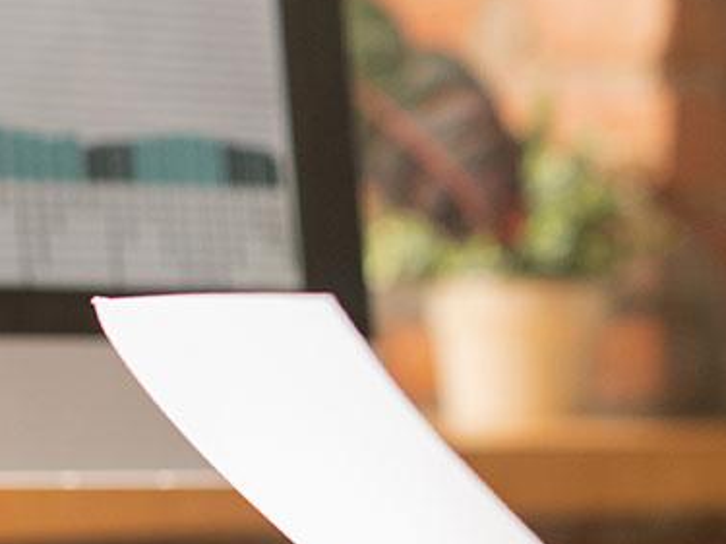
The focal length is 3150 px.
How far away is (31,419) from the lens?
120 centimetres

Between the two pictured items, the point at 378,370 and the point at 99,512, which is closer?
the point at 378,370

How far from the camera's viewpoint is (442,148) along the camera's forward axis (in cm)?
234

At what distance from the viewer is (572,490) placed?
225 cm

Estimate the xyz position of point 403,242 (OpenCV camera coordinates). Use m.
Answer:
(0.03, -0.02, 2.36)

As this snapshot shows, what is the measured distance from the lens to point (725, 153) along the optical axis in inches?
98.7

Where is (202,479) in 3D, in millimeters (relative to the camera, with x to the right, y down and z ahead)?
(-60, 79, 1232)

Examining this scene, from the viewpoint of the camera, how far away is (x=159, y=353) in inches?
34.7

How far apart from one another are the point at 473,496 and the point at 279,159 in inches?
16.2

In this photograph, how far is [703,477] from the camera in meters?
2.35

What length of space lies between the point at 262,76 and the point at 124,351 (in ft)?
1.22

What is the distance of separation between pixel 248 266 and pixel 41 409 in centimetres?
10

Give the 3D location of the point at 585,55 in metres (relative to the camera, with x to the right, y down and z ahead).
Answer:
(0.17, -0.17, 2.49)

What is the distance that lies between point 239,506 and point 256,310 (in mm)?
1227

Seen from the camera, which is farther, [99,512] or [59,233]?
[99,512]

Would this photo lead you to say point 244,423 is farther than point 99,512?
No

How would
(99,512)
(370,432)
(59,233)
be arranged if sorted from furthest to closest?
(99,512)
(59,233)
(370,432)

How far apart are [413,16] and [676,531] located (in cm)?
47

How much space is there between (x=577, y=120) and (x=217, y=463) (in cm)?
162

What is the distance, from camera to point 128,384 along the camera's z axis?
1232mm

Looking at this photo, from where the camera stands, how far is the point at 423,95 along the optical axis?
7.67ft

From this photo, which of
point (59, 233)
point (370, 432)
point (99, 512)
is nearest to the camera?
point (370, 432)

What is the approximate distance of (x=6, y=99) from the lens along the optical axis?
1.18 metres
